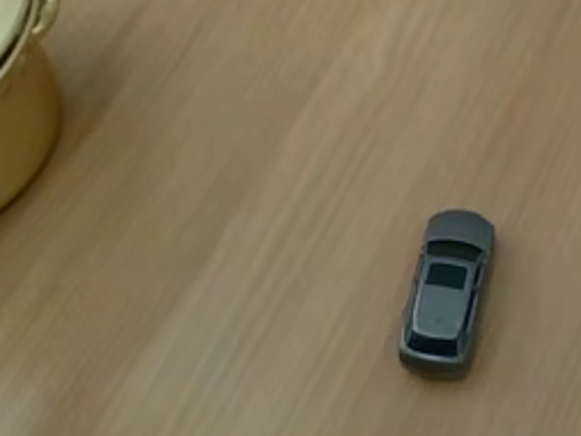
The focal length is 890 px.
Suppose the image is mirrored so that its top and bottom trade places. Is the car then on the left or right side?
Answer:
Right.
On a centred gripper, which side is a bumper pad against the car least needed, right or left?
Answer:
Left.
